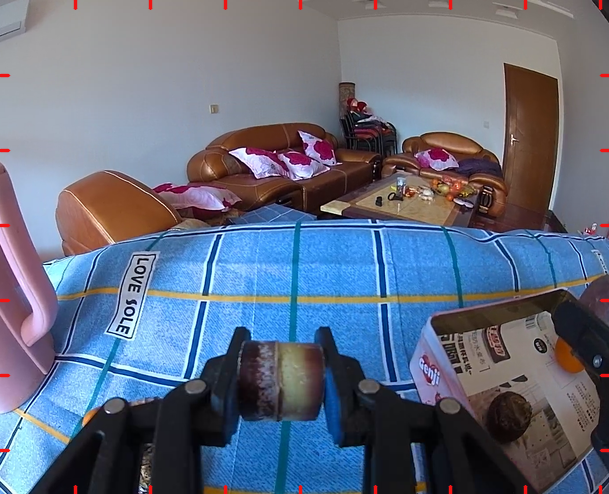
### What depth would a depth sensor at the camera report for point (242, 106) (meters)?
2.559 metres

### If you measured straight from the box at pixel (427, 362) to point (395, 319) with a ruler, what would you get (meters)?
0.064 metres

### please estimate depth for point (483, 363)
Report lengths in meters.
0.176 metres

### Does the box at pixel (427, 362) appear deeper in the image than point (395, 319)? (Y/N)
N

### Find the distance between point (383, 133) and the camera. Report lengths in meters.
3.477 metres

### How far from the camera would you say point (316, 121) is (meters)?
3.577 metres

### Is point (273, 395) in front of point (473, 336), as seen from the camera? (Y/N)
Y

